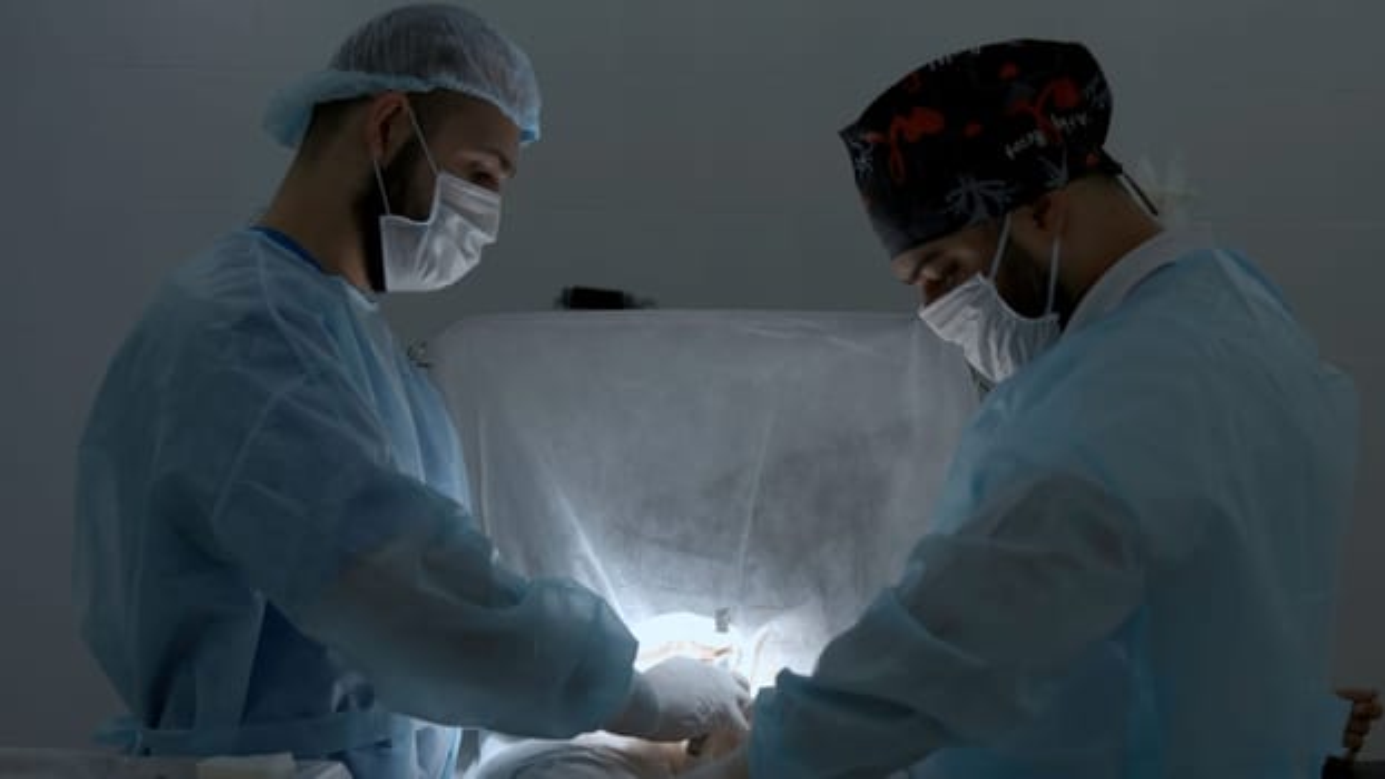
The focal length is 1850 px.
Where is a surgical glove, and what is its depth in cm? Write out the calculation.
Pixel: (684, 702)
Opposite edges: (606, 726), (749, 695)
Apparent size = √((749 − 606)² + (726 − 695)²) = 146 px
Actual size ≈ 12.9 cm
Depth = focal length × actual size / apparent size = 1850 × 12.9 / 146 = 163.5 cm
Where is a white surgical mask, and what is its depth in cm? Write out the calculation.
Pixel: (437, 232)
Opposite edges: (397, 290), (470, 183)
Apparent size = √((470 − 397)² + (290 − 183)²) = 130 px
Actual size ≈ 11.5 cm
Depth = focal length × actual size / apparent size = 1850 × 11.5 / 130 = 163.7 cm
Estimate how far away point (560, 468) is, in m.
1.816
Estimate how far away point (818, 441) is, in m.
1.824
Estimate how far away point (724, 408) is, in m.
1.831
